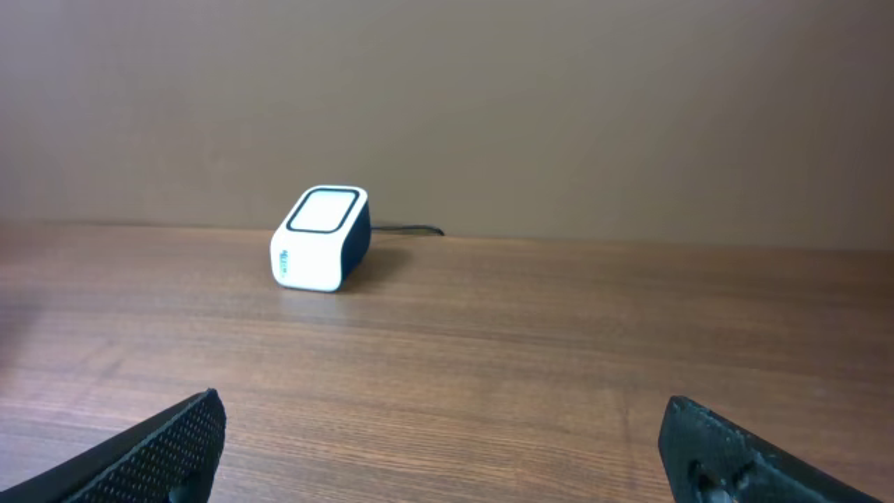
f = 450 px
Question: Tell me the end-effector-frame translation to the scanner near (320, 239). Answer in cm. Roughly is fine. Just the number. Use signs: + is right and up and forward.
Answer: -14, -13, 39

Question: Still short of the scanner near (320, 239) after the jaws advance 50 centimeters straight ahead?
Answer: No.

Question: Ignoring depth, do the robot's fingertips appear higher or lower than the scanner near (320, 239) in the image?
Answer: Lower.

